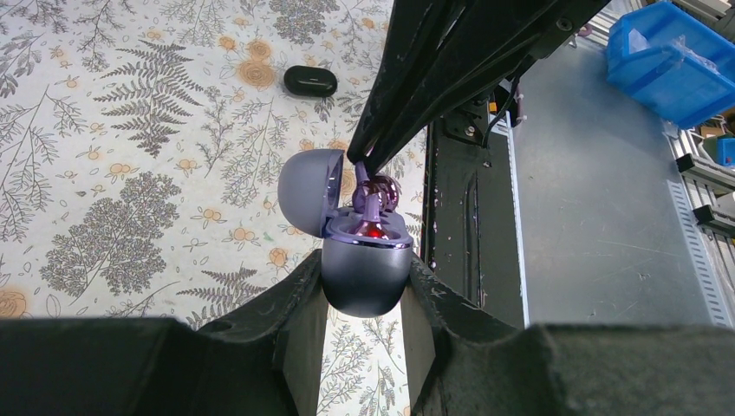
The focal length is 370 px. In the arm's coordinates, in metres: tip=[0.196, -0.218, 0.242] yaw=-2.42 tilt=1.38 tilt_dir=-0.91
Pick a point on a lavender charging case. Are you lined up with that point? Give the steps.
Lavender charging case: at (366, 263)
Where the gripper would land, going straight down: (363, 258)
Gap right in the image ≈ -0.012 m
Gap up in the image ≈ -0.018 m
Image right, in the arm's axes = (cos(yaw), sin(yaw)) = (cos(-2.42), sin(-2.42)) = (-0.751, -0.661)
Image up, in the arm's axes = (-sin(yaw), cos(yaw)) = (0.661, -0.751)
Move = gap right × image right + gap up × image up = -0.012 × (-0.751, -0.661) + (-0.018) × (0.661, -0.751) = (-0.003, 0.021) m
New position = tip + move = (0.196, -0.218) + (-0.003, 0.021) = (0.193, -0.197) m
Distance to move = √((-0.003)² + 0.021²) = 0.021 m
Lined up (within 0.02 m)? 0.021 ≥ 0.02, so no
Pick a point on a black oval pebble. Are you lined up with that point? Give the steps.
Black oval pebble: at (309, 81)
Where the gripper would land, going straight down: (363, 258)
Gap right in the image ≈ -0.010 m
Gap up in the image ≈ 0.300 m
Image right, in the arm's axes = (cos(yaw), sin(yaw)) = (cos(-2.42), sin(-2.42)) = (-0.751, -0.661)
Image up, in the arm's axes = (-sin(yaw), cos(yaw)) = (0.661, -0.751)
Move = gap right × image right + gap up × image up = -0.010 × (-0.751, -0.661) + 0.300 × (0.661, -0.751) = (0.206, -0.219) m
New position = tip + move = (0.196, -0.218) + (0.206, -0.219) = (0.402, -0.437) m
Distance to move = √(0.206² + (-0.219)²) = 0.301 m
Lined up (within 0.02 m)? 0.301 ≥ 0.02, so no
